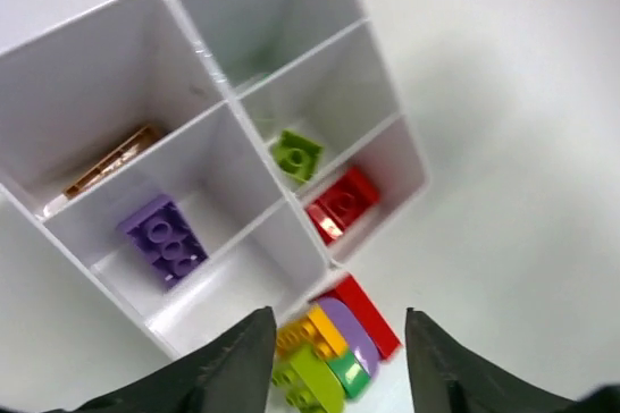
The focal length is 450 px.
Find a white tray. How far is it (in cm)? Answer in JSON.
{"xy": [239, 42], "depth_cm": 27.4}
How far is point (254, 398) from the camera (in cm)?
12.4
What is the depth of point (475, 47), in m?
0.427
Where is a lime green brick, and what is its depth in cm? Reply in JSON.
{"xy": [315, 392], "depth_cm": 26.2}
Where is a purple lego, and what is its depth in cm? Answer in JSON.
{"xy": [158, 229], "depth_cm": 25.0}
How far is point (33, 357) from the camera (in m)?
0.251
